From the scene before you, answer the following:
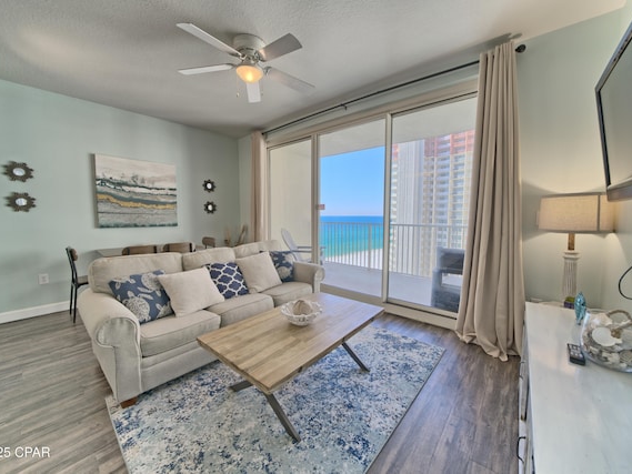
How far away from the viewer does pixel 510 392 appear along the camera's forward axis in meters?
1.61

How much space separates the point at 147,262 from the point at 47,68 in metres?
2.22

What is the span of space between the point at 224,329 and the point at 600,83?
256 centimetres

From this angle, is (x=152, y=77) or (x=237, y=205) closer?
(x=152, y=77)

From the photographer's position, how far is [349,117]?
126 inches

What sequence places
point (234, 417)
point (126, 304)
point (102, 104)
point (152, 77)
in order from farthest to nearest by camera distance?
point (102, 104), point (152, 77), point (126, 304), point (234, 417)

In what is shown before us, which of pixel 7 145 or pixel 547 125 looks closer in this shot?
pixel 547 125

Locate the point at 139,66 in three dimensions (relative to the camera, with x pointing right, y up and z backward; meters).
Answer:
(-1.68, 1.64, -2.48)

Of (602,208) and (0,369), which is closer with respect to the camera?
(602,208)

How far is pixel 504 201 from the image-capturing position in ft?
6.67

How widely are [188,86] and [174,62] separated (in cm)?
40

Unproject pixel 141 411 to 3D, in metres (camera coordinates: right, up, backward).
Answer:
(-1.04, -1.04, -1.55)

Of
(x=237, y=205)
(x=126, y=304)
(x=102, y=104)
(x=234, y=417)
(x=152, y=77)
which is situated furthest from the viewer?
(x=237, y=205)

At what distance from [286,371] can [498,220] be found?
204 cm

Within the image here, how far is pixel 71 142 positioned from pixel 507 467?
4923 millimetres

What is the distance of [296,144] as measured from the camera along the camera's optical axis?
4322 mm

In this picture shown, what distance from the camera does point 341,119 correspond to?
3.27 m

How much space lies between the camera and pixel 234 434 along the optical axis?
1357 mm

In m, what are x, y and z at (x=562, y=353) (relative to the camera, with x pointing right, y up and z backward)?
(1.10, -0.52, -1.07)

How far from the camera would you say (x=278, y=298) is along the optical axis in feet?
8.03

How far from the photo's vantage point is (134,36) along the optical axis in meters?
2.06

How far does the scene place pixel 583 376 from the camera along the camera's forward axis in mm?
915

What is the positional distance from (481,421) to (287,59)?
123 inches
